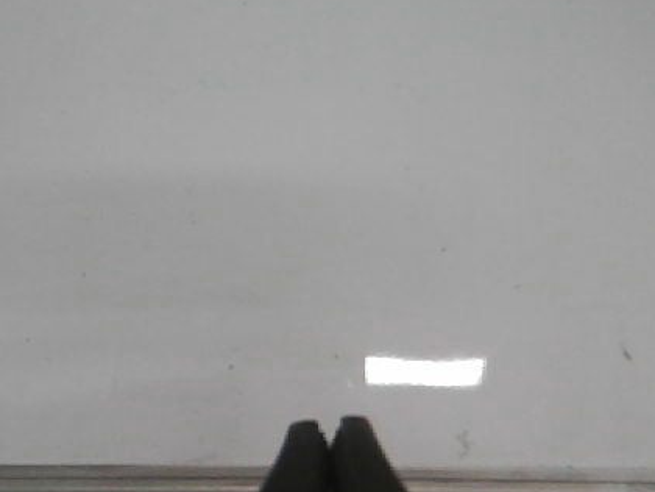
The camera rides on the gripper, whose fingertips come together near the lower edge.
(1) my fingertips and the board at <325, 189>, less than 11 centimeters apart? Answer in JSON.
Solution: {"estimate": true}
